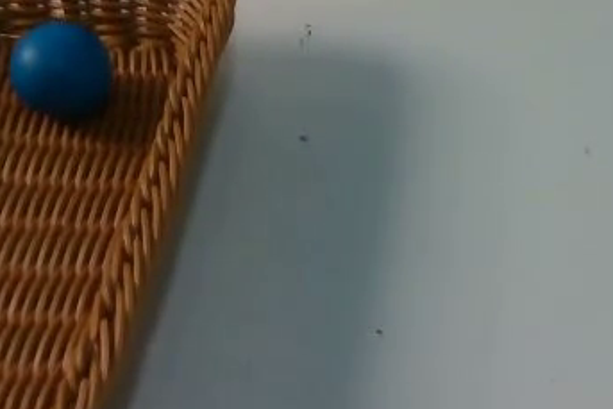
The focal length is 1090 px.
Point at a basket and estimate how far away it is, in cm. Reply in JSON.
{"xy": [33, 218], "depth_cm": 49.4}
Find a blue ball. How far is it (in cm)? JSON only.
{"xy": [61, 65], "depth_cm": 50.5}
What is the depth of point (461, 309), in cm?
47.3
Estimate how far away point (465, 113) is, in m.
0.552
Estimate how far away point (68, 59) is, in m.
0.506
